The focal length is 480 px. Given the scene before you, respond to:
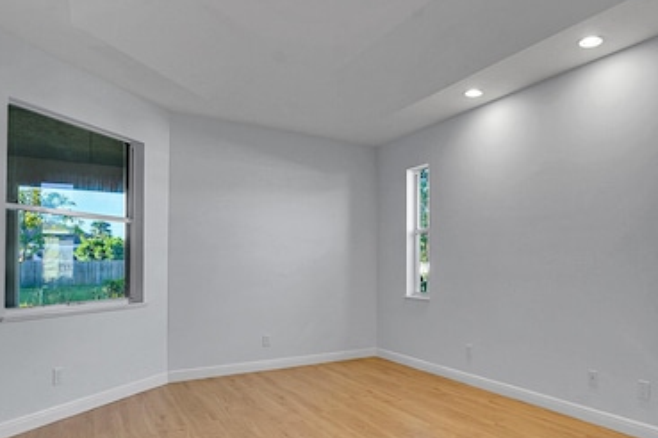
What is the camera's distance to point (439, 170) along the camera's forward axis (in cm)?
528

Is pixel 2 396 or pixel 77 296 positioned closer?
pixel 2 396

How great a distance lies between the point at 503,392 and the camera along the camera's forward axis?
4108mm

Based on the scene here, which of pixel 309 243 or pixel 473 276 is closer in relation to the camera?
pixel 473 276

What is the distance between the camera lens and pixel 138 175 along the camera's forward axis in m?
5.07

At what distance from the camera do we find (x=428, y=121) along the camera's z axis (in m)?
5.36

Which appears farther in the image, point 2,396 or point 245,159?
point 245,159

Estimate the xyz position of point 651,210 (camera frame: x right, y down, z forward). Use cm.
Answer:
(224, -6, 301)

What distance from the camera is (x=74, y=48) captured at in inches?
160

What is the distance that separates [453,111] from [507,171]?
3.20 ft

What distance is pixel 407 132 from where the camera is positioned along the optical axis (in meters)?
5.81

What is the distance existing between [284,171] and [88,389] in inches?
116

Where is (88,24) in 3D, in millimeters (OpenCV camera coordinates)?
(-1496, -1239, 3586)

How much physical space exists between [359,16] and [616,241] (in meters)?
2.37

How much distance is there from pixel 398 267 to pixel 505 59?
300 cm

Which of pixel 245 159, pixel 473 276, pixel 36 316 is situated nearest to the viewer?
pixel 36 316

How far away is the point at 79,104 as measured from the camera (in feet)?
14.6

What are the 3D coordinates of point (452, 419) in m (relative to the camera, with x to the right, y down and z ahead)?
(0.98, 1.59, 3.58)

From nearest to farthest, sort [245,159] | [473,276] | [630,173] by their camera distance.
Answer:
1. [630,173]
2. [473,276]
3. [245,159]

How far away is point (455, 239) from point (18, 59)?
12.6 feet

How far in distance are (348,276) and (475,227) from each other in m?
2.05

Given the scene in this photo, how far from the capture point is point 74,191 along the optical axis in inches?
176

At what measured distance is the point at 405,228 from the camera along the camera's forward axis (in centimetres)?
584
